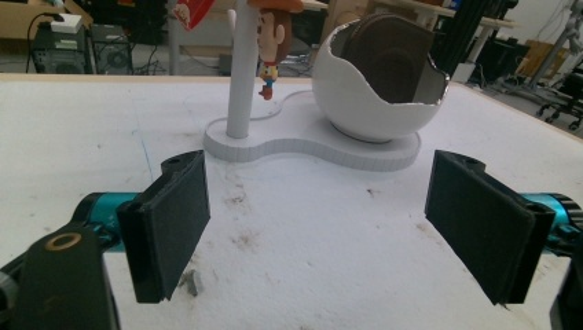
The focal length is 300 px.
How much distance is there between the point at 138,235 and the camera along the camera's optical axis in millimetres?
67

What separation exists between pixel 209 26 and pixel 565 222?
194.8cm

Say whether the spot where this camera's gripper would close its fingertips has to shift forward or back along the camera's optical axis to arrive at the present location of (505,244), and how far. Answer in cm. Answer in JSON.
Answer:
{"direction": "back", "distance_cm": 4.4}

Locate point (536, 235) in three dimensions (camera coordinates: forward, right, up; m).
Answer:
(0.064, 0.053, -0.015)

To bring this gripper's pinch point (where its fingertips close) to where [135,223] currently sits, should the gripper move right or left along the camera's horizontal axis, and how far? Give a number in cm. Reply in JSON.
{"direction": "left", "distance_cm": 4.4}

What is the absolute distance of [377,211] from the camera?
24.7cm

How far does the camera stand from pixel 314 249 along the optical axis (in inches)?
7.89

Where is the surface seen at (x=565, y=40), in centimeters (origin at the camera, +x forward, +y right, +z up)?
(324.8, 299.7, 136.2)

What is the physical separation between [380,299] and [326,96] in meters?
0.187

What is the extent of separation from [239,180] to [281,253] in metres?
0.077

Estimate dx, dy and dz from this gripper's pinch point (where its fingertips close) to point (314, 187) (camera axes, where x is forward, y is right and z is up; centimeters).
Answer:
(14.2, 1.0, -1.2)

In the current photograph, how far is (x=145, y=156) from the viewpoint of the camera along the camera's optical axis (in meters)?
0.245

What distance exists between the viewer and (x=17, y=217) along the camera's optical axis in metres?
0.176

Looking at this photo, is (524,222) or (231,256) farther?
(231,256)

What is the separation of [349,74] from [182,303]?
0.709ft

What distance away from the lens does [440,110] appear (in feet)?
1.644

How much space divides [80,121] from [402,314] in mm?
301

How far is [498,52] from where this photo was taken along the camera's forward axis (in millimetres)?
3442

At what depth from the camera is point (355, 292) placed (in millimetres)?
180

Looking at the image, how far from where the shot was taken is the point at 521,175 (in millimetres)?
358

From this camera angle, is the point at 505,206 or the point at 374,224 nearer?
the point at 505,206

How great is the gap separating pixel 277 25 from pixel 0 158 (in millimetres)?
218

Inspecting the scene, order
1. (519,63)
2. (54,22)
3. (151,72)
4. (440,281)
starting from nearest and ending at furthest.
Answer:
(440,281), (54,22), (151,72), (519,63)

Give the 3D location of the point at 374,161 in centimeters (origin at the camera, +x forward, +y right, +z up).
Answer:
(29.3, 8.1, 0.4)

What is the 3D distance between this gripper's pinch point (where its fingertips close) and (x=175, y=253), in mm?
56

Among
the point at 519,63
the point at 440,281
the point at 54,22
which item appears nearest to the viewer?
the point at 440,281

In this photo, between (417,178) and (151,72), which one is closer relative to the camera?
(417,178)
